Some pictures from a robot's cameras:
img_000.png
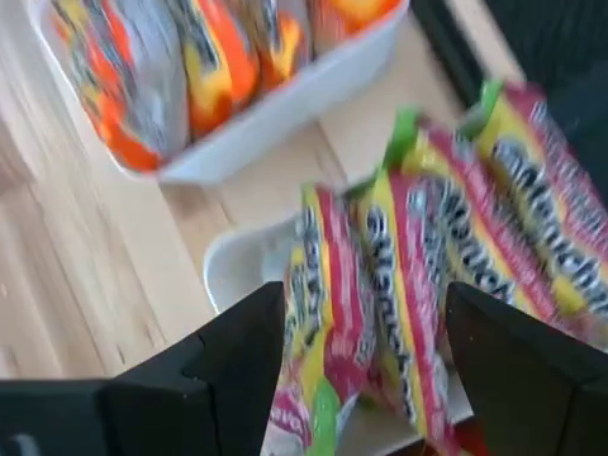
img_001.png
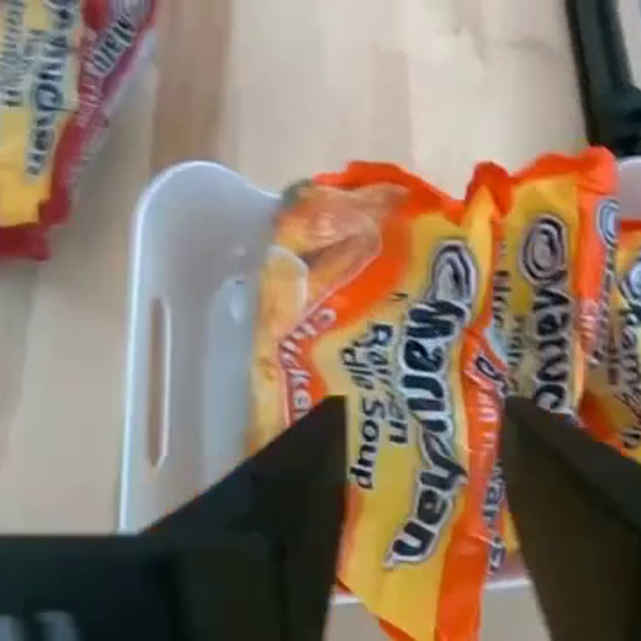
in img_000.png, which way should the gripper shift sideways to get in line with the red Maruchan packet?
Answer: Right.
